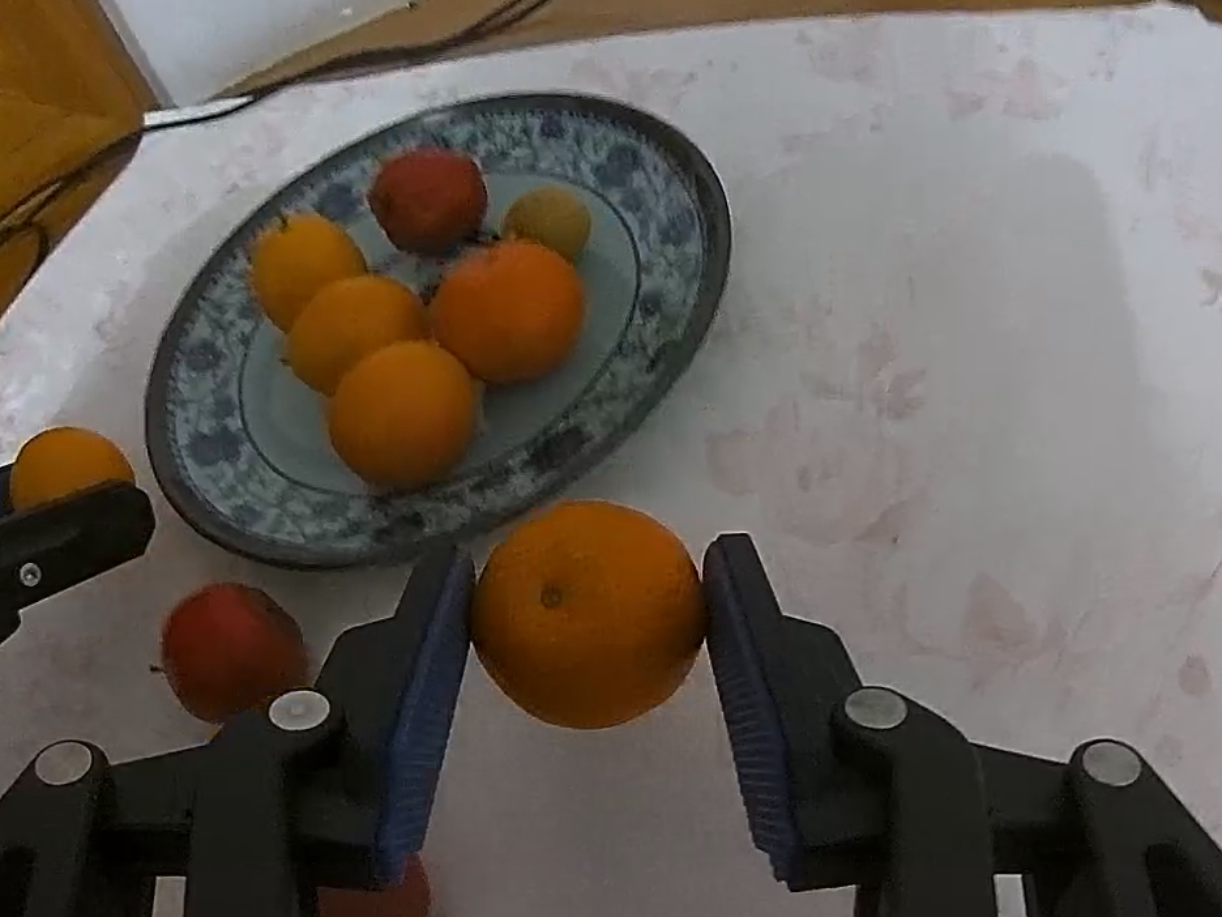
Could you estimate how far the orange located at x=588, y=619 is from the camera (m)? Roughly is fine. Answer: 0.11 m
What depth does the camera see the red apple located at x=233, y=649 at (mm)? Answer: 142 mm
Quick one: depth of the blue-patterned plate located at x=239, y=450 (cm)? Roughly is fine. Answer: 21 cm
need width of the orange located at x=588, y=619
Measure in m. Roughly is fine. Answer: 0.03 m
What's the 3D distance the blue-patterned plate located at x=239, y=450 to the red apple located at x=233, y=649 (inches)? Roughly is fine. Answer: 3 in
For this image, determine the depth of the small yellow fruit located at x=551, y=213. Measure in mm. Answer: 207 mm
